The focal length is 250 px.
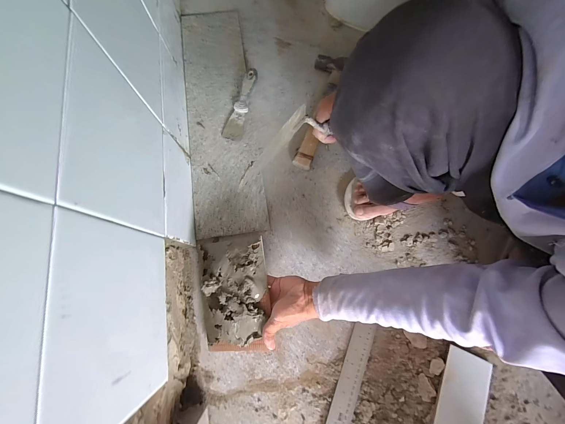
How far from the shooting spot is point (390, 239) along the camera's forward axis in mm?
532

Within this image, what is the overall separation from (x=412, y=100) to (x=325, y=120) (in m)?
0.260

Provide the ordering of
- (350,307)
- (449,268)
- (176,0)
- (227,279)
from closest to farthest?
(449,268)
(350,307)
(227,279)
(176,0)

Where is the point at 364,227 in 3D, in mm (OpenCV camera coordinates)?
(178, 34, 539)

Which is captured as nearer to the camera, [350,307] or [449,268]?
[449,268]

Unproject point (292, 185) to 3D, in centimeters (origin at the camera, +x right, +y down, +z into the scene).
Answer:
(2.3, -6.0, 56.2)

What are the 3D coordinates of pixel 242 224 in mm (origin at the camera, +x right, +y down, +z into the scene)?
(-83, 26, 526)

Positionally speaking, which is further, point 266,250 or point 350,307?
point 266,250

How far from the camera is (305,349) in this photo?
481 millimetres

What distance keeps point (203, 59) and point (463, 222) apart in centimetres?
71.4

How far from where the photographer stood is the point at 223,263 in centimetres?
44.9

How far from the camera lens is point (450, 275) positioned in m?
0.299

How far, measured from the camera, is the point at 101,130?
0.368m

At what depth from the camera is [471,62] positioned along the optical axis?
15.6 cm

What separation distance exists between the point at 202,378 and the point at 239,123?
1.724 ft

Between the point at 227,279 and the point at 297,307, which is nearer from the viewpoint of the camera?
the point at 297,307

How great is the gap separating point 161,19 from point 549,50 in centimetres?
59.1

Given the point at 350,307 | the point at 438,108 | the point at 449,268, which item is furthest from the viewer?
the point at 350,307

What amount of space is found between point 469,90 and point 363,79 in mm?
69

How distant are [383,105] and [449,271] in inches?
9.18

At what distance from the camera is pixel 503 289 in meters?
0.242

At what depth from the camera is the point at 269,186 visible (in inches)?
22.04

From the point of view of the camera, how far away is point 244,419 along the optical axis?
454 mm
